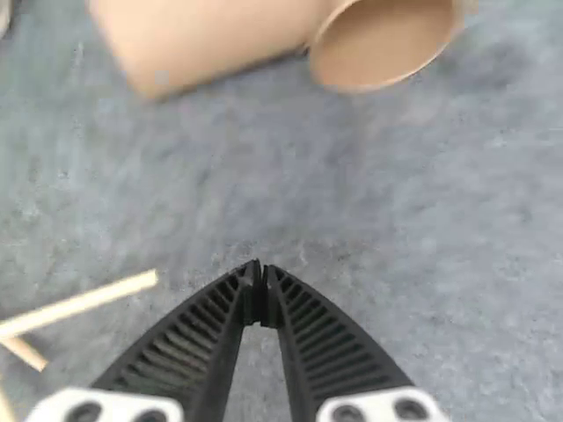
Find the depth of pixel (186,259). 0.192 m
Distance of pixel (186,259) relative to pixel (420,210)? 0.131 m
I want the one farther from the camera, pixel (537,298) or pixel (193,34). pixel (537,298)
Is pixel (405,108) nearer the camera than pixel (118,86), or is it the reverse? pixel (118,86)
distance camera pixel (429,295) 0.216 m
